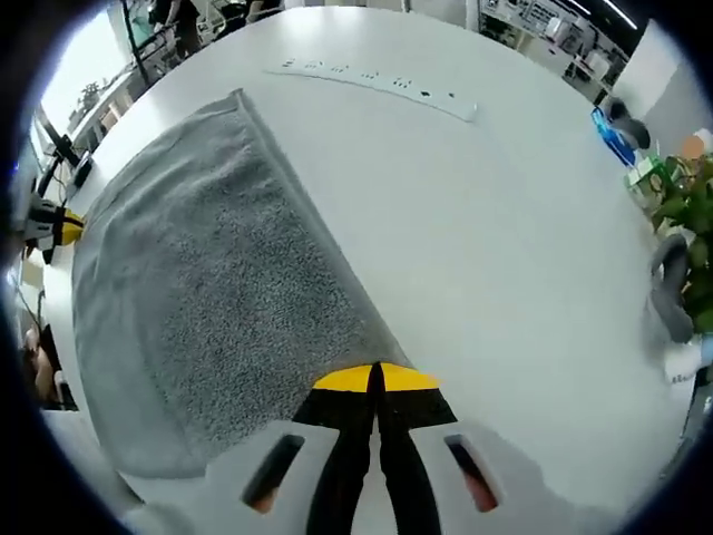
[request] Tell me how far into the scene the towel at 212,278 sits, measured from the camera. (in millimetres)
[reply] Around 122 mm.
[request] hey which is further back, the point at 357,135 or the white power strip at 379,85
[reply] The white power strip at 379,85.
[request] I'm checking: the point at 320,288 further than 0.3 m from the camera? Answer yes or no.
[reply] No.
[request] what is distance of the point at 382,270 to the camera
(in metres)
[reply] Around 0.138 m.
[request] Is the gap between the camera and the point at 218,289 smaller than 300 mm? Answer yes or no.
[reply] Yes.
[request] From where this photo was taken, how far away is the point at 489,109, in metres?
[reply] Around 0.212 m.
